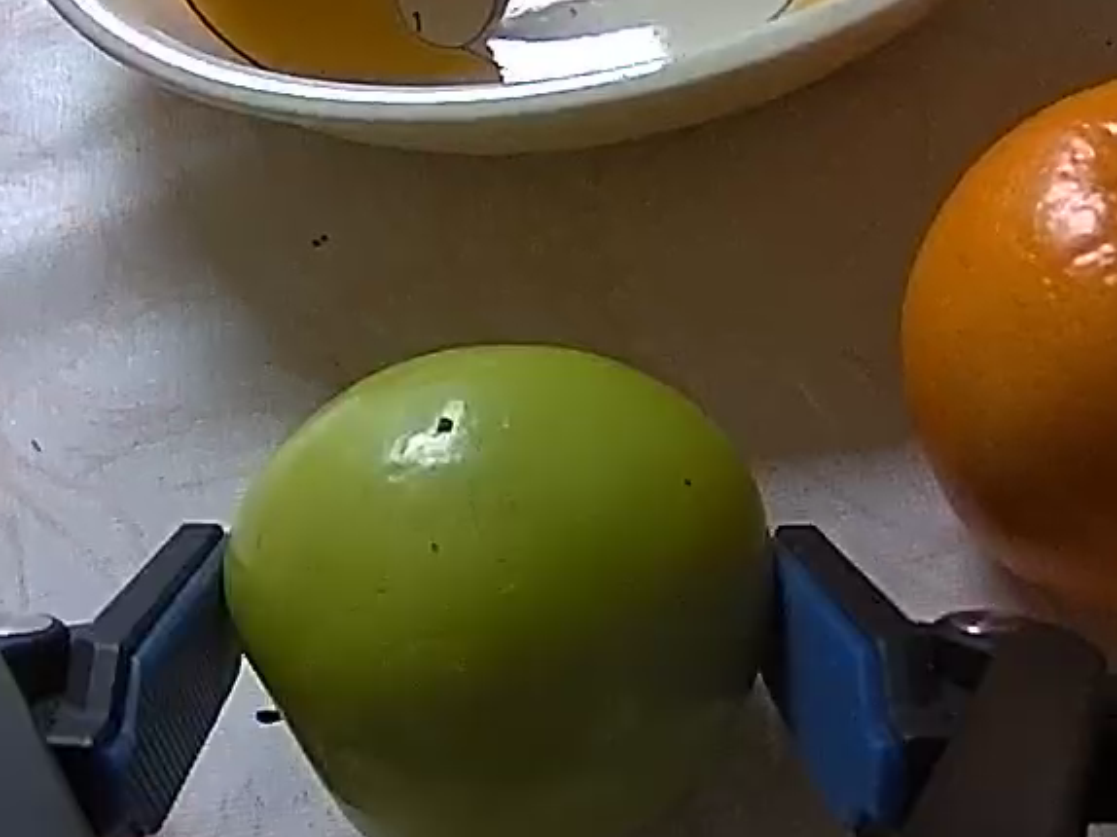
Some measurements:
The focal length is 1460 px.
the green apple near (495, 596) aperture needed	0.046 m.
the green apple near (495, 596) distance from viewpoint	0.114 m.
